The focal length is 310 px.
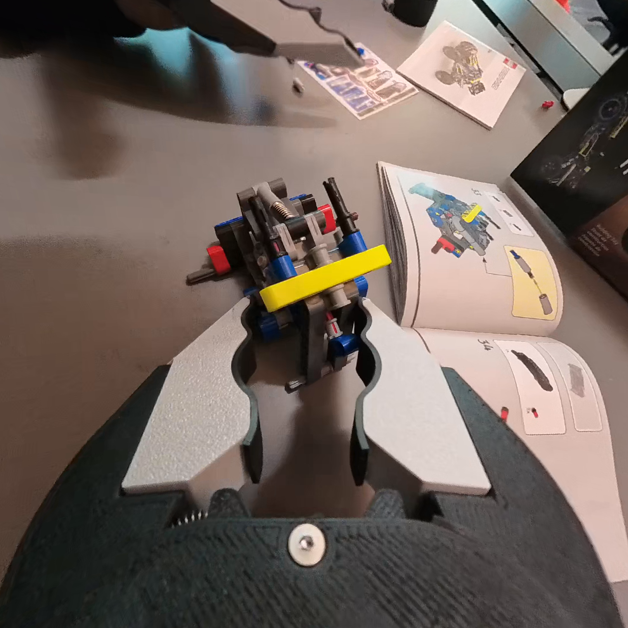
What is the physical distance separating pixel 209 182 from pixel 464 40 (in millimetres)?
343

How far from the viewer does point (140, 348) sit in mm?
148

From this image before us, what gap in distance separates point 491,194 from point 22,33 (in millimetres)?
354

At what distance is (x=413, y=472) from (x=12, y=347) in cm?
17.2

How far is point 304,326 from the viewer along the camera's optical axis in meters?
0.13

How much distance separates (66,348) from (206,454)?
0.12 metres

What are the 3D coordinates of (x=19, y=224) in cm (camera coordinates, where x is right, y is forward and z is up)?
(-15.3, 16.0, 4.5)

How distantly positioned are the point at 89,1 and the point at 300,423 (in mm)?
295

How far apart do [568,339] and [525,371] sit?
0.227 feet

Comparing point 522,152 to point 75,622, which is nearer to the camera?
point 75,622

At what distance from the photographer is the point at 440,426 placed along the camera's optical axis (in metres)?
0.07

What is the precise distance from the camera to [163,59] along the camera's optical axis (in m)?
0.24

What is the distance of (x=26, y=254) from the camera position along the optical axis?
0.507ft

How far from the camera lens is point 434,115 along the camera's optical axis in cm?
29.2

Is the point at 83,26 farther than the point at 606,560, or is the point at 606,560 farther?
the point at 83,26

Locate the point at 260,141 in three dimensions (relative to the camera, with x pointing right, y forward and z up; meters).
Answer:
(-0.039, 0.227, 0.121)

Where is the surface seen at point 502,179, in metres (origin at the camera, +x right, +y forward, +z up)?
(0.158, 0.273, 0.111)

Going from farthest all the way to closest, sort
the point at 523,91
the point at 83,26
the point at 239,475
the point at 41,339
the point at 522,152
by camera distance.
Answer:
the point at 523,91 → the point at 522,152 → the point at 83,26 → the point at 41,339 → the point at 239,475

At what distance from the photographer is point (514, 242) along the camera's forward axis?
0.702 ft

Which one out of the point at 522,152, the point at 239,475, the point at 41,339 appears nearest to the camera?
the point at 239,475

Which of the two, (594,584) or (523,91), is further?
(523,91)

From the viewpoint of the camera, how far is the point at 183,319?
6.25 inches

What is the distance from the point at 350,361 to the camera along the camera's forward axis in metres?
0.16
